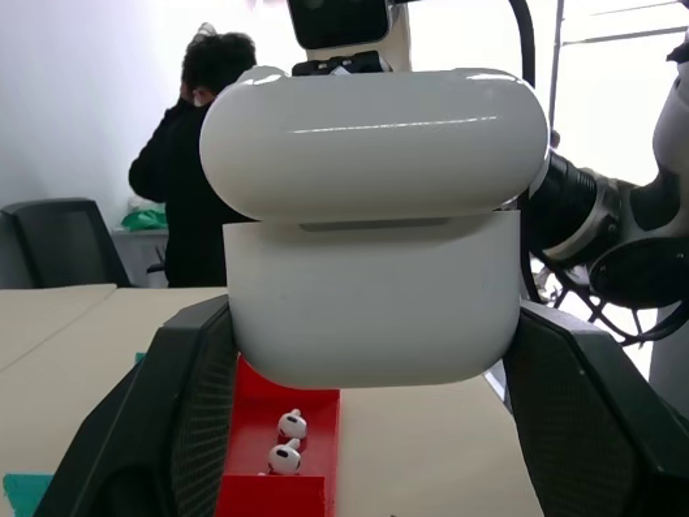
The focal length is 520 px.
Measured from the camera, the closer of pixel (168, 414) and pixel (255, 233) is pixel (168, 414).
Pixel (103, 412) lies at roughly 2.5 inches from the camera.
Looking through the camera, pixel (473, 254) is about 3.3 inches away.
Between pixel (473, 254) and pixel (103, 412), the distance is 2.3 inches.
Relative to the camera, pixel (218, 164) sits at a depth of 3.0 inches.
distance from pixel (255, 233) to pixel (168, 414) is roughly 1.4 inches
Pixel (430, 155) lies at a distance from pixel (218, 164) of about 1.2 inches.
